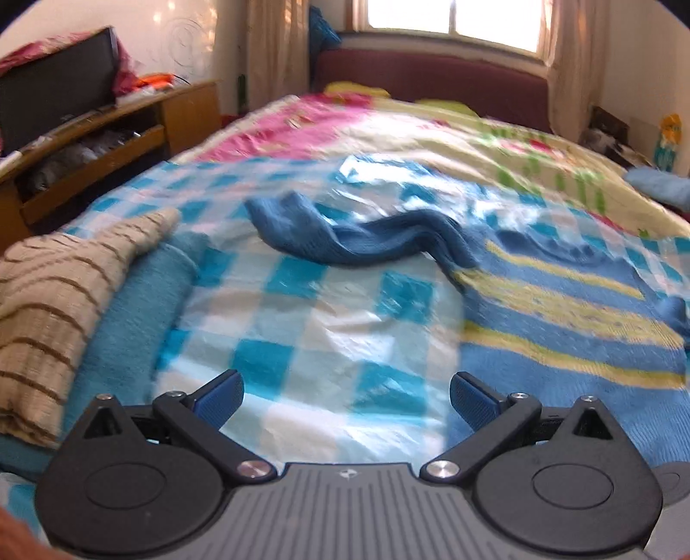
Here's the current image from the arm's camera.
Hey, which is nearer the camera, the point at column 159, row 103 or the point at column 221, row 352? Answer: The point at column 221, row 352.
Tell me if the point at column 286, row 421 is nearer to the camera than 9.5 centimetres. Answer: No.
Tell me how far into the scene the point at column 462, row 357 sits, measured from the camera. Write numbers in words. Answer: Twenty-seven centimetres.
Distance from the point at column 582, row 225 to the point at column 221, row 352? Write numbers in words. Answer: Sixty centimetres.
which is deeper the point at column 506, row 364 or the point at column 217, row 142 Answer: The point at column 217, row 142.
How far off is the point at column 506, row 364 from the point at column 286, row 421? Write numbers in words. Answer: Nineteen centimetres.
